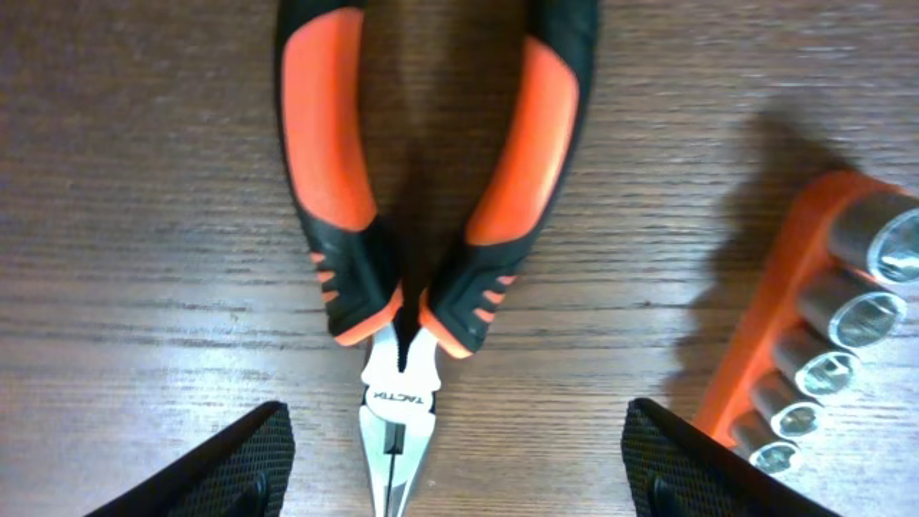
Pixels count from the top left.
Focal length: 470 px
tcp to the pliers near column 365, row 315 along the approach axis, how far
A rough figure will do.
Approximately 0.01 metres
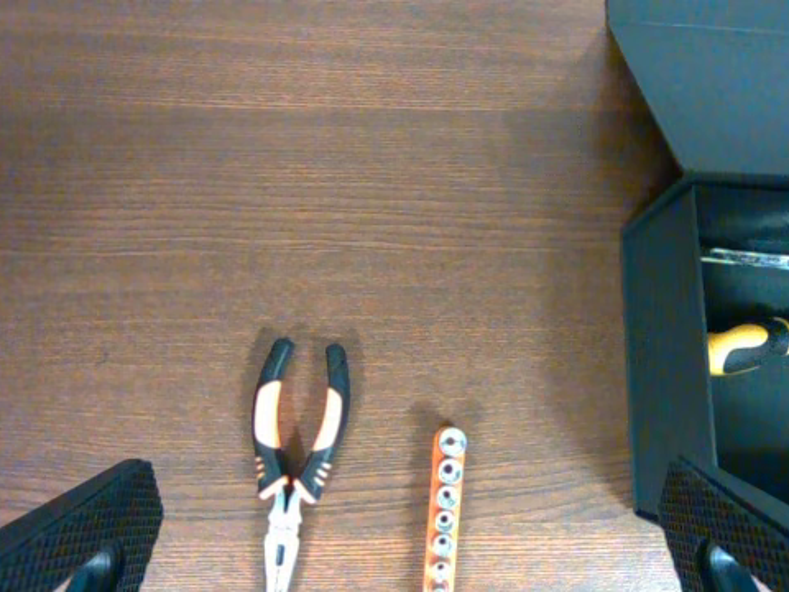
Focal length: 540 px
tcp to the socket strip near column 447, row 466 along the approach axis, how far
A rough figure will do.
Approximately 0.16 metres
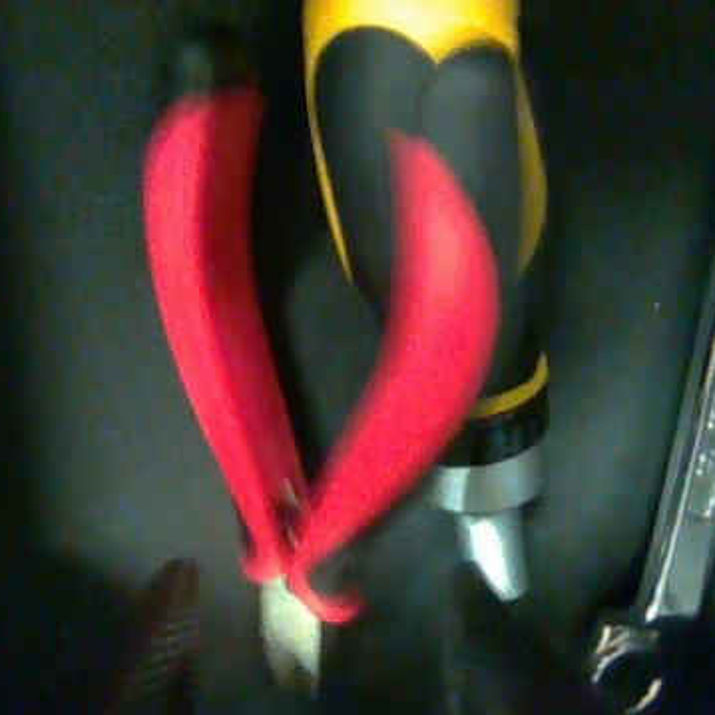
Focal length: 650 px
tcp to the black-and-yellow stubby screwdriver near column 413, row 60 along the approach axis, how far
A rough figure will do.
Approximately 0.01 metres
